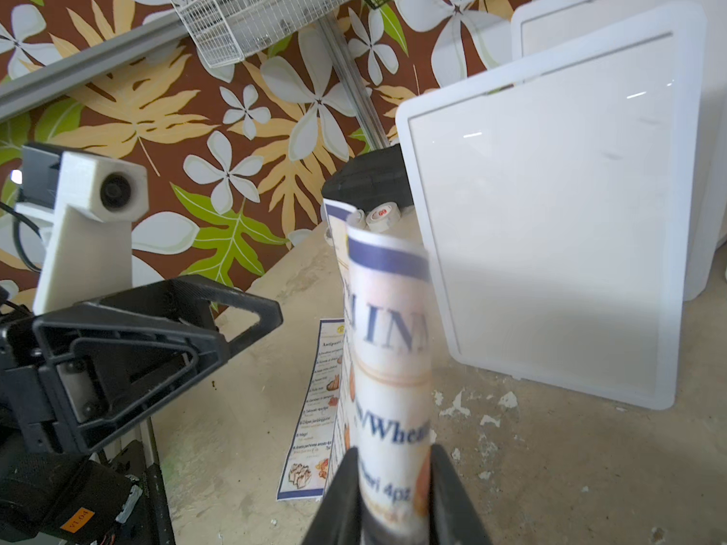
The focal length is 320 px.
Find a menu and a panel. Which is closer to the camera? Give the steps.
Menu: pixel (389, 370), depth ~ 6.8 cm
Panel: pixel (552, 241), depth ~ 21.3 cm
Comparison: 6.8 < 21.3
Answer: menu
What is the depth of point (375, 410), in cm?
6.9
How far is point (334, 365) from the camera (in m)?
0.396
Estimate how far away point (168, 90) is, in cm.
57.5
